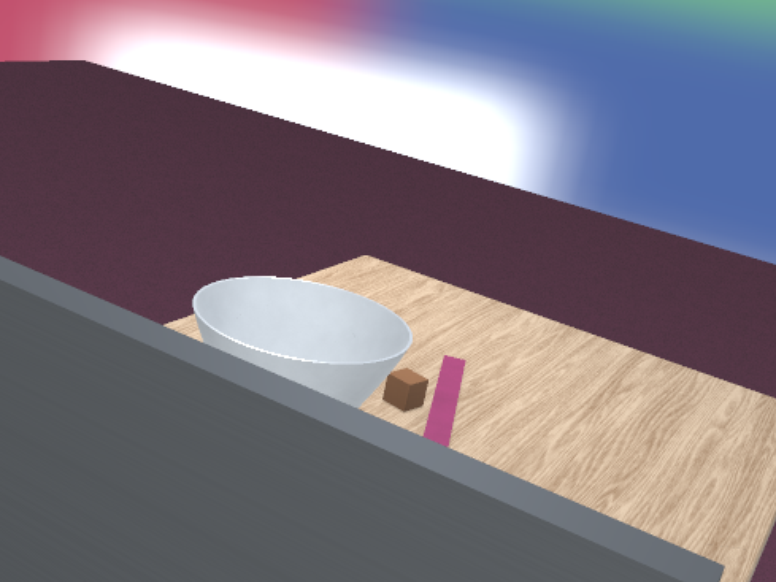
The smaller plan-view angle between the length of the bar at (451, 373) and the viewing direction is 4 degrees.
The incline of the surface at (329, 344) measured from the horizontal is 62 degrees.
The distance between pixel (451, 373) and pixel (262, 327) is 247 mm.
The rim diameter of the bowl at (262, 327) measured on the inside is 211 mm.
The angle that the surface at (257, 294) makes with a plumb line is 23 degrees.
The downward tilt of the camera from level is 18 degrees.
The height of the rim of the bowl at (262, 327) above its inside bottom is 110 mm.
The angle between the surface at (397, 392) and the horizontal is 90 degrees.
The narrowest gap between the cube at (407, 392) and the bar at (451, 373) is 9 mm.
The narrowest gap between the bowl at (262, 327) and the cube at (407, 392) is 59 mm.
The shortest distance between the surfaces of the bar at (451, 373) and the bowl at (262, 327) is 70 mm.
